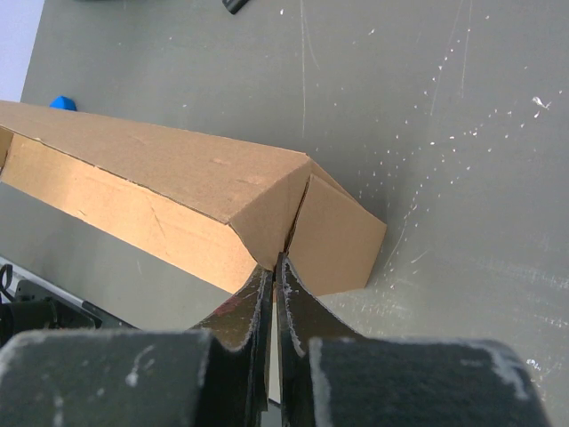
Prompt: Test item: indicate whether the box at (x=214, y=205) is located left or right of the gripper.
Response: left

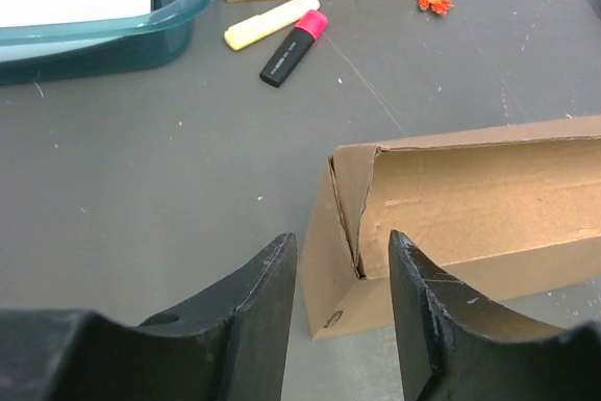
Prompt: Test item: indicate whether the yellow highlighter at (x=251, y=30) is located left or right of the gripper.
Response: left

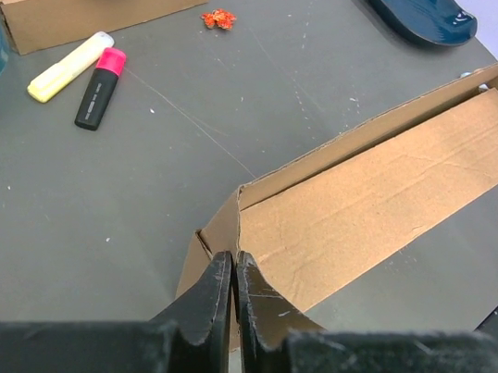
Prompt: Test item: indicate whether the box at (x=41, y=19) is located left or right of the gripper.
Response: left

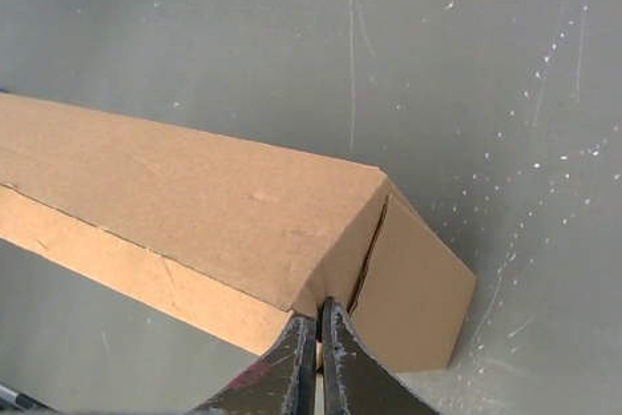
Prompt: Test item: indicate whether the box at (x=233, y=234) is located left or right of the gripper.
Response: left

